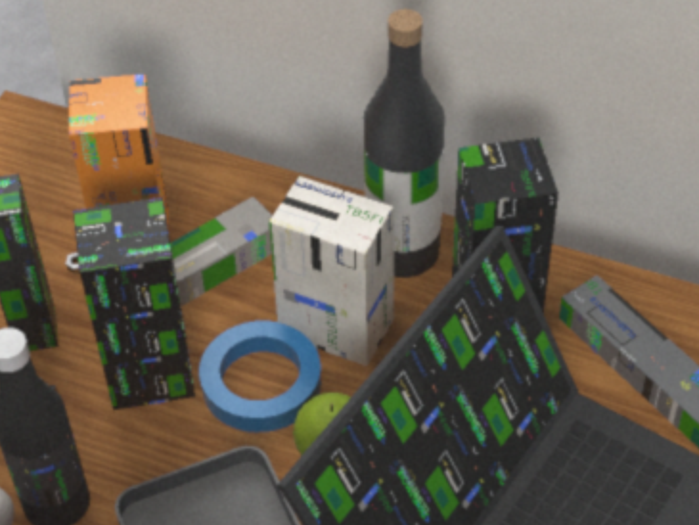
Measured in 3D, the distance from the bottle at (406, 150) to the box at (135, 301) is 28 centimetres.
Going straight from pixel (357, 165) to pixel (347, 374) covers 38 centimetres.
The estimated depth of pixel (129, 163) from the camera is 143 centimetres.
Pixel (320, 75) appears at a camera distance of 167 centimetres.
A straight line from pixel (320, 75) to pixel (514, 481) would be 55 centimetres long.
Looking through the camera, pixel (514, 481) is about 134 centimetres away.
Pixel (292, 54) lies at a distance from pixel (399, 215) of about 30 centimetres.
